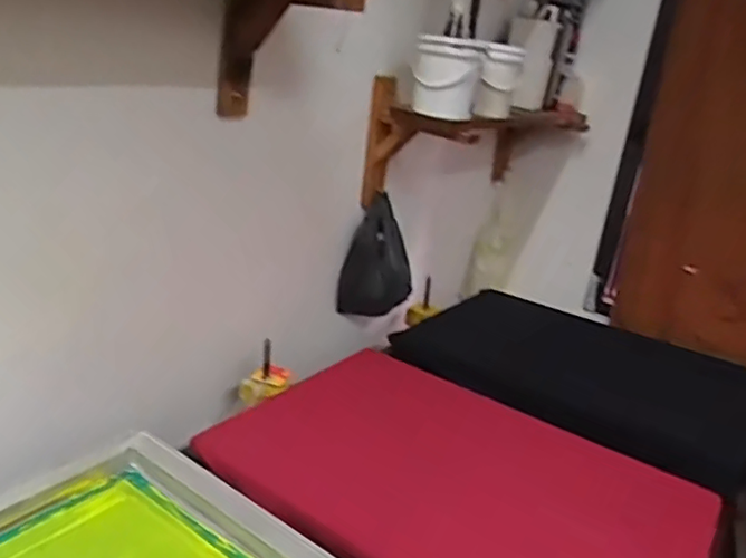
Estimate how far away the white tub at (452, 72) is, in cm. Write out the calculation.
Edge pixels: (453, 37), (439, 119)
Physical size: about 13.9 cm
Apparent size = sqrt((453 - 439)^2 + (119 - 37)^2) = 83 px
Focal length: about 660 px
Distance = focal length * physical size / apparent size = 660 * 13.9 / 83 = 110.5 cm
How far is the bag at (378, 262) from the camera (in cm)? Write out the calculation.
Edge pixels: (381, 191), (372, 317)
Physical size: about 25.9 cm
Apparent size = sqrt((381 - 372)^2 + (317 - 191)^2) = 126 px
Distance = focal length * physical size / apparent size = 660 * 25.9 / 126 = 135.7 cm
